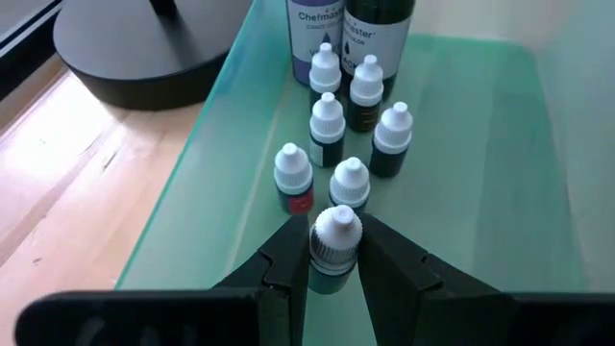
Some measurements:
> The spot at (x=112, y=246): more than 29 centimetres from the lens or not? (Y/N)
N
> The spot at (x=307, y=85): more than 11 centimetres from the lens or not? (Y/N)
Y
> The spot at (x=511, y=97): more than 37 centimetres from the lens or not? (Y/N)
N
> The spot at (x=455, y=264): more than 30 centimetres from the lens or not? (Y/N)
N
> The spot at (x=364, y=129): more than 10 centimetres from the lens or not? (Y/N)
Y
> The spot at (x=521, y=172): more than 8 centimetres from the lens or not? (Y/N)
Y
